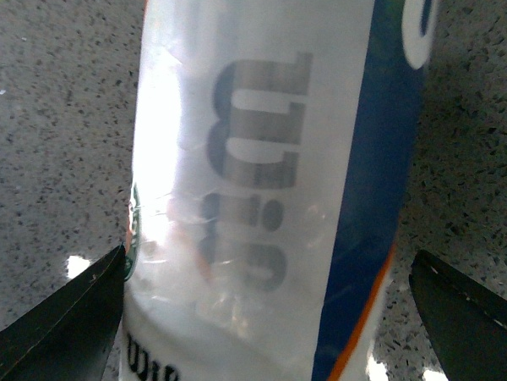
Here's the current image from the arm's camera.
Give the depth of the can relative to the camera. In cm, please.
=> about 6.4 centimeters
